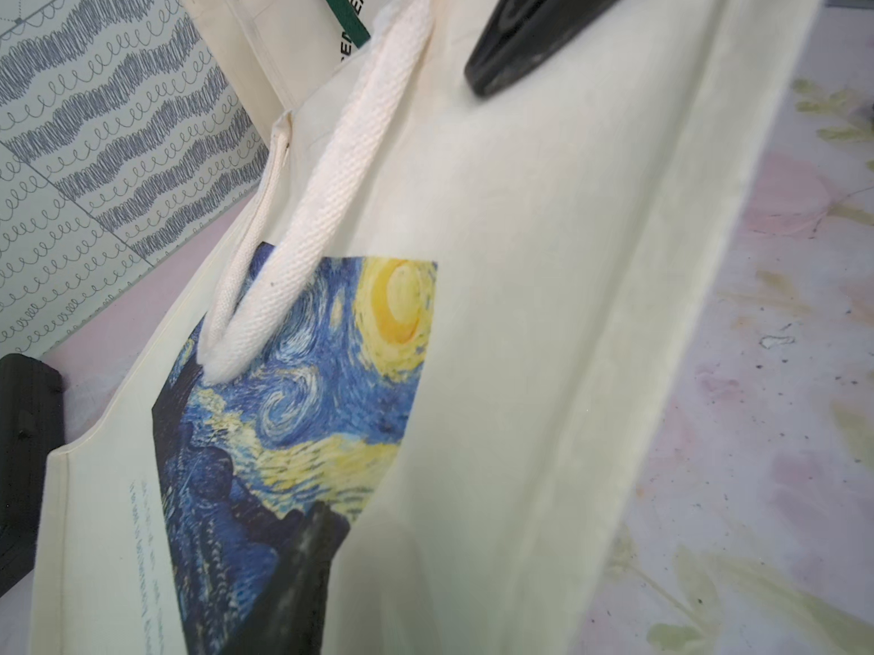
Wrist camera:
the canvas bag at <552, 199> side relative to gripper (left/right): Right
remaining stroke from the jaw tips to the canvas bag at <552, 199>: 2.0 centimetres
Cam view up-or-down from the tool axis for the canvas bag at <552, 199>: Up
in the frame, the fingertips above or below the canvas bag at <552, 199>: Below
